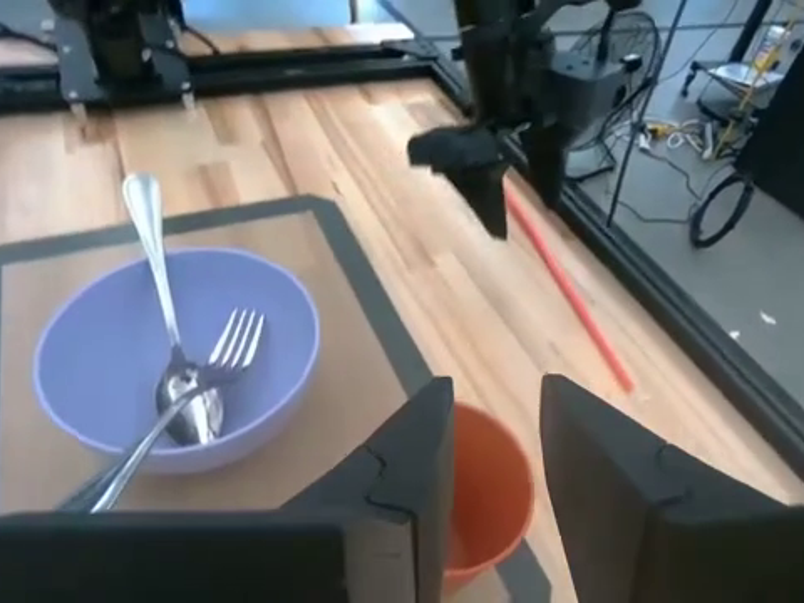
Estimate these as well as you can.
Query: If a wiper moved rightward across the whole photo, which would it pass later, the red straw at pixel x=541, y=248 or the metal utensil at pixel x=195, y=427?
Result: The red straw.
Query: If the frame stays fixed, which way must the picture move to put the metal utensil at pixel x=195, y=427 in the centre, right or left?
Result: Right.
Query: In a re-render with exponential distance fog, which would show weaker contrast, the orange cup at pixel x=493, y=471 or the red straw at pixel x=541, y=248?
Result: The red straw.
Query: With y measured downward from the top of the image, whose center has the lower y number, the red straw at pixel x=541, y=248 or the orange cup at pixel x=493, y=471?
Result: The red straw.
